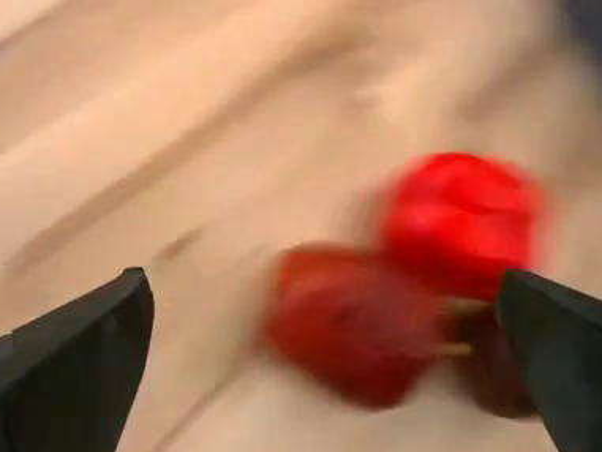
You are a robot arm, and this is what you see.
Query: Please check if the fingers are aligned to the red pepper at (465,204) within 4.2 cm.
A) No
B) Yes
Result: A
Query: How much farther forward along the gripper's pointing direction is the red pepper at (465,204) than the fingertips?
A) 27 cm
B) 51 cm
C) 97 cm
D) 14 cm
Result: D
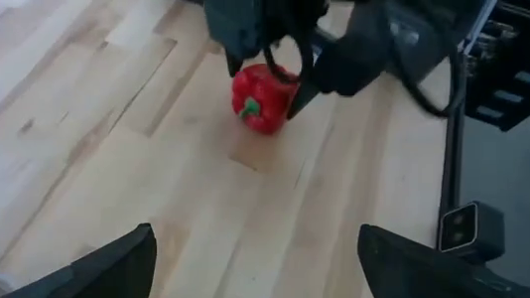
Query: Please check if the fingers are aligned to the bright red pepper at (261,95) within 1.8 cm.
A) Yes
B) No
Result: B
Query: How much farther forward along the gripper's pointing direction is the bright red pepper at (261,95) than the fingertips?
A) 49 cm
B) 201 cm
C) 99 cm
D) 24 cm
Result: D
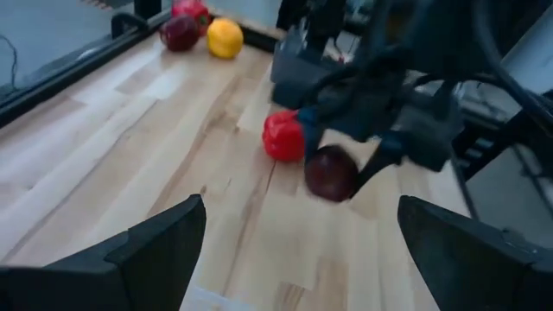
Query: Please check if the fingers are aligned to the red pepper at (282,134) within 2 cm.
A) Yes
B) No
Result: B
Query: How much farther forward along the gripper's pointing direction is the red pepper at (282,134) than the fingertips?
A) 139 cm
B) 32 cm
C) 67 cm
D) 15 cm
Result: B
